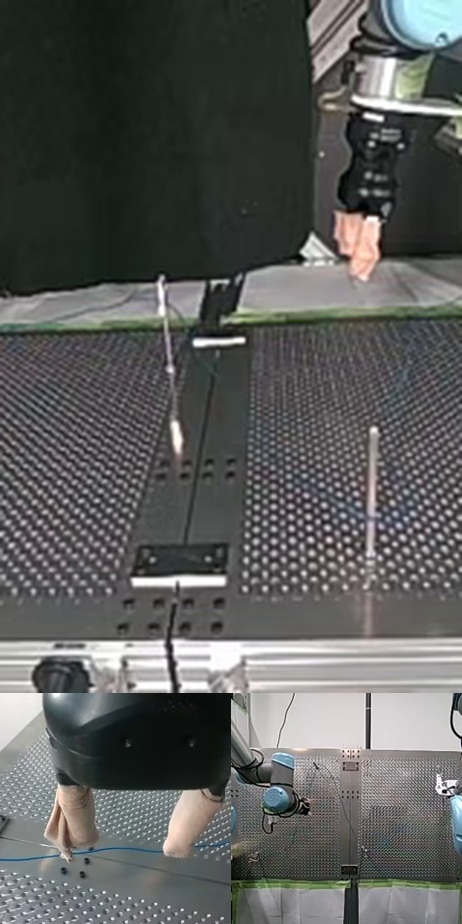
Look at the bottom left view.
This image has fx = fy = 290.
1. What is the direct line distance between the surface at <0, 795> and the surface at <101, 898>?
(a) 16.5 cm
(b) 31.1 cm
b
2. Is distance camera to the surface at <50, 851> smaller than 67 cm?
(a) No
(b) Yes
b
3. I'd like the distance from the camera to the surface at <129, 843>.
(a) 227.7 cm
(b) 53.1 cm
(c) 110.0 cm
b
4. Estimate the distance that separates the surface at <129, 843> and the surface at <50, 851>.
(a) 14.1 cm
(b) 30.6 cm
a
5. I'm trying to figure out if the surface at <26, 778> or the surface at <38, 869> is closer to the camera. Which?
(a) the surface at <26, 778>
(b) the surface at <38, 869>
b
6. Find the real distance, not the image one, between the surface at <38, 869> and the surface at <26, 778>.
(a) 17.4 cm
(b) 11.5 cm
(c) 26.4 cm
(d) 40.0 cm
c
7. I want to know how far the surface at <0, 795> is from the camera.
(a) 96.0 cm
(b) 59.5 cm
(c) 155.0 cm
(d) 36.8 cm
b
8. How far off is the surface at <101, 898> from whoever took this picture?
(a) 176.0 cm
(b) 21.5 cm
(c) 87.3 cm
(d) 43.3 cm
d
